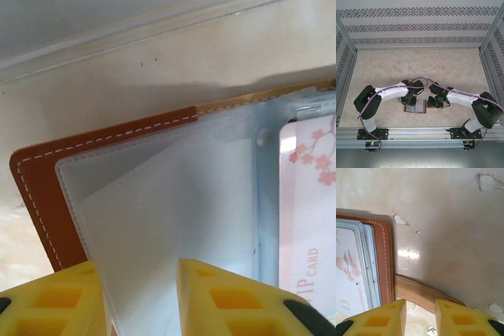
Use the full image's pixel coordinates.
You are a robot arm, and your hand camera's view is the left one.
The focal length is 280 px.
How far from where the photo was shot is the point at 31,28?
0.08 metres

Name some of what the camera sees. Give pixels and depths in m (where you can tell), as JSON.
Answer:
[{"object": "credit cards", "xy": [327, 210], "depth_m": 0.096}, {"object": "clear tray", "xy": [135, 21]}, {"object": "translucent pocket page", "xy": [156, 203], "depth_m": 0.085}]

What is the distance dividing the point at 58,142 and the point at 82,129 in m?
0.03

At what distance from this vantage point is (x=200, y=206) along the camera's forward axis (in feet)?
0.30

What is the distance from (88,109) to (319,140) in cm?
7.4

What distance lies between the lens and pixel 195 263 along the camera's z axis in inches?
3.32

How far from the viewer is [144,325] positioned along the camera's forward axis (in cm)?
10.2

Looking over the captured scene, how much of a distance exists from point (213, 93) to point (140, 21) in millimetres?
32

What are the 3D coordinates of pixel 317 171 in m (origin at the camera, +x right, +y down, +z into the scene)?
(0.046, 0.001, 0.089)

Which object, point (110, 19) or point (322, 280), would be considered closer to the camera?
point (110, 19)

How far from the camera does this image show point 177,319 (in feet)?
0.35

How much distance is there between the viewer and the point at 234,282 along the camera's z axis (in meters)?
0.07

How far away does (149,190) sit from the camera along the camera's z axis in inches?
3.24

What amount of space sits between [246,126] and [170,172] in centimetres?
2.7

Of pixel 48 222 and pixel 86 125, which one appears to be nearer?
pixel 48 222

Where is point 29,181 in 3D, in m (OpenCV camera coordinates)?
(-0.037, 0.004, 0.070)

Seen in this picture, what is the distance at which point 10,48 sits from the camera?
3.31 inches
